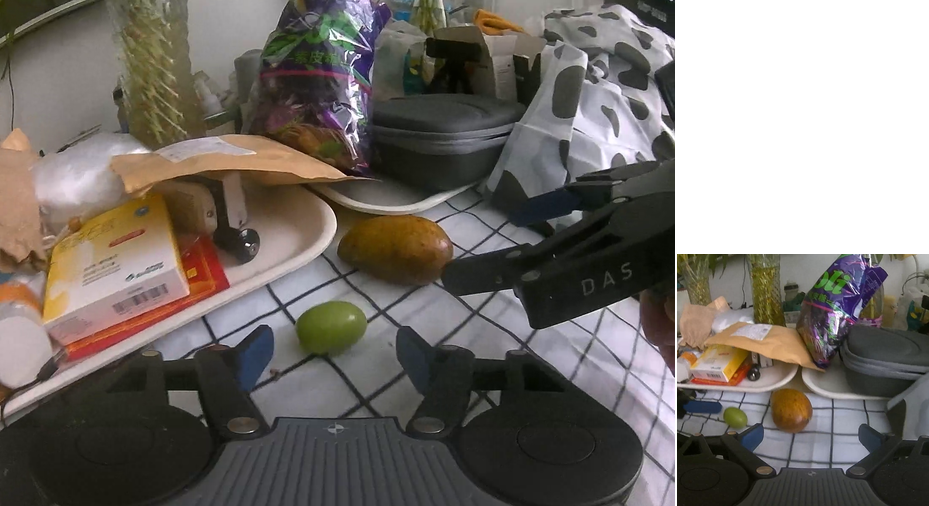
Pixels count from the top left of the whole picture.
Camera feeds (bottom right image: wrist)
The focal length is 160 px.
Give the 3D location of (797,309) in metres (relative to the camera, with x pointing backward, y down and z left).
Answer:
(-0.592, -0.281, 0.024)

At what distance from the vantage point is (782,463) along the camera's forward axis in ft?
0.51

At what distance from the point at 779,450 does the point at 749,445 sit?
3.00 inches

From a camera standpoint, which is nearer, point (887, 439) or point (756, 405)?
point (887, 439)

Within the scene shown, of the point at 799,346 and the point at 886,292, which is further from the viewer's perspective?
the point at 886,292

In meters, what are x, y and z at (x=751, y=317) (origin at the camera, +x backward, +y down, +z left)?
(-0.343, -0.150, 0.123)

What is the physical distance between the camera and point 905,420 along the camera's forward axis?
0.473 ft

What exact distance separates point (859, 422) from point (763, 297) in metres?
0.31

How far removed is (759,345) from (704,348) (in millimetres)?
192

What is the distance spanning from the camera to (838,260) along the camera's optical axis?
19.3cm

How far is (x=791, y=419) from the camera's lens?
173 mm

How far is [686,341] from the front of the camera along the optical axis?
0.27m

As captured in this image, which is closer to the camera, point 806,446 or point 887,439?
point 887,439

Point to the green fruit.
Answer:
(735, 417)

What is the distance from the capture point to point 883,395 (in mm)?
184

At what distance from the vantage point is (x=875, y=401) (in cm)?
21.3

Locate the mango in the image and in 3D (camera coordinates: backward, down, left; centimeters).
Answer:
(791, 410), at (-17.8, 3.4, 1.4)

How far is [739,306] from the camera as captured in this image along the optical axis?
0.84 meters

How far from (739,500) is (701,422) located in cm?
21.8
